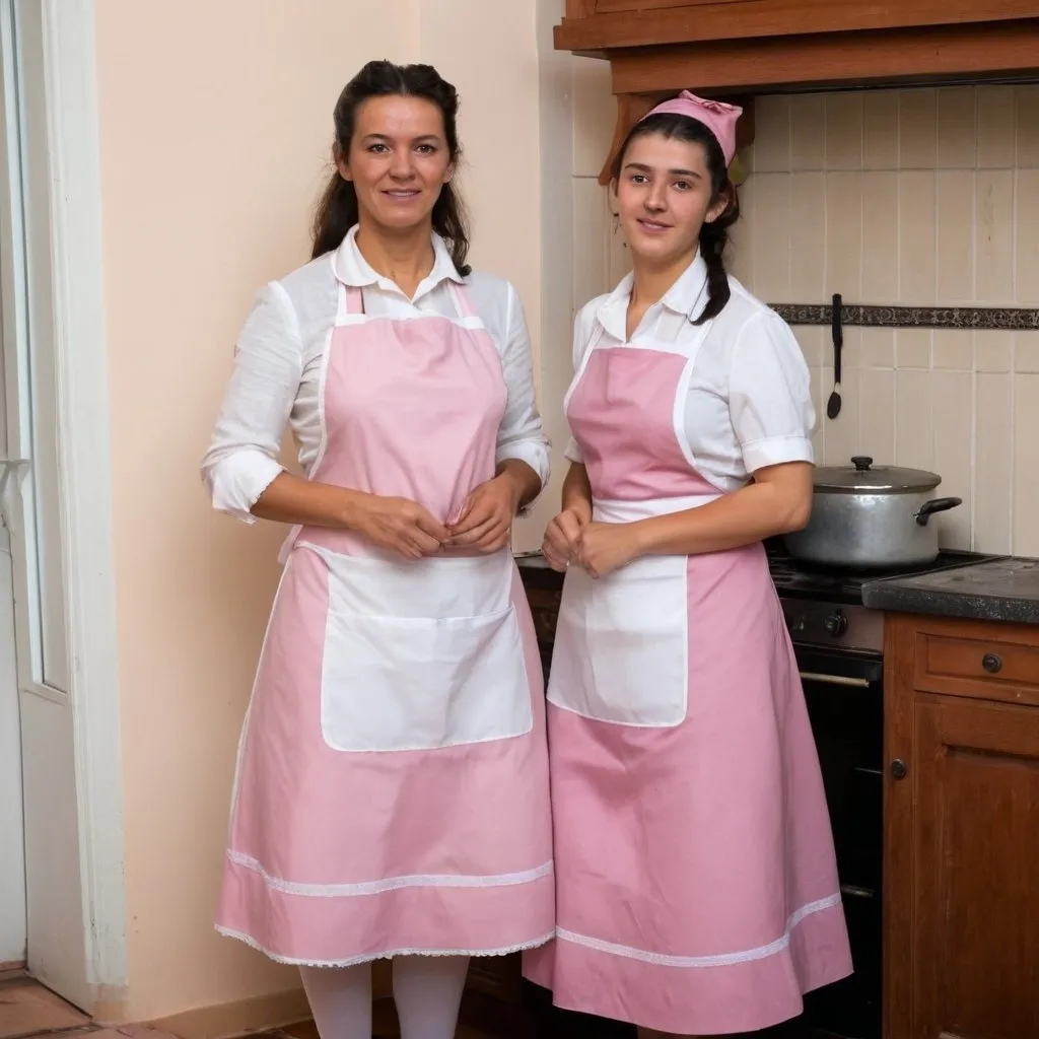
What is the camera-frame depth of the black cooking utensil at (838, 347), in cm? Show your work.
Edge pixels: (839, 294), (833, 419)
Real span parallel to the image plane ≈ 23.6 cm
Span in the image = √((839 − 833)² + (419 − 294)²) = 125 px
Focal length ≈ 1680 px
Distance = focal length × real span ÷ span in the image = 1680 × 23.6 ÷ 125 = 317.2 cm
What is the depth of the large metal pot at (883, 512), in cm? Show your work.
Edge pixels: (784, 541), (961, 500)
Real span parallel to the image plane ≈ 30.2 cm
Span in the image = √((961 − 784)² + (541 − 500)²) = 182 px
Distance = focal length × real span ÷ span in the image = 1680 × 30.2 ÷ 182 = 278.8 cm
